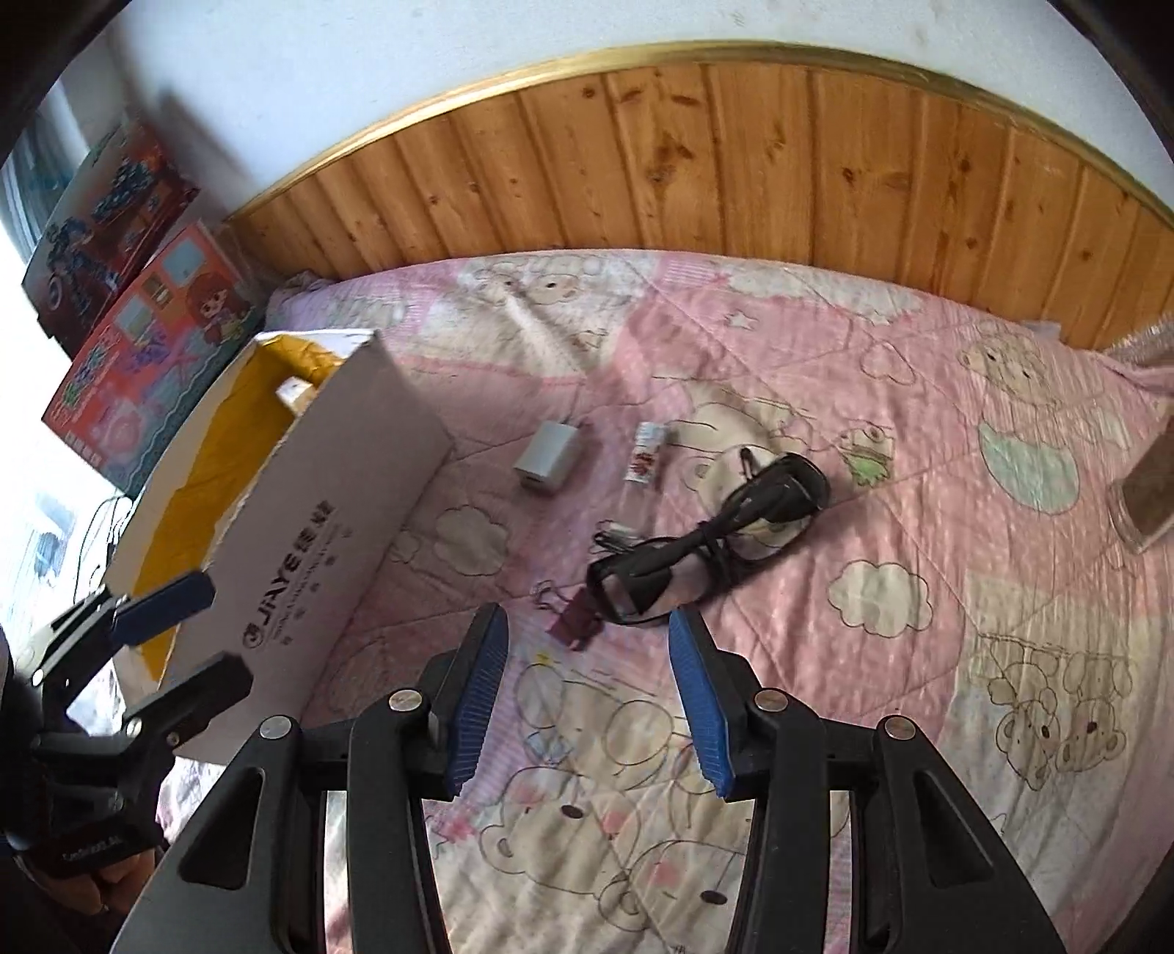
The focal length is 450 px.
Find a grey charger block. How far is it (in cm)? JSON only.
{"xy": [547, 459], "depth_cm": 29.1}
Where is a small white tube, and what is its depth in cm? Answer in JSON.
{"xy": [648, 456], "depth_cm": 28.5}
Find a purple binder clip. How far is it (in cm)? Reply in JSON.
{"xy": [577, 624], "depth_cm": 24.0}
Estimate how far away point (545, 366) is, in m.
0.364
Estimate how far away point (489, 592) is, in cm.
27.1
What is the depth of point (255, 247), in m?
0.604
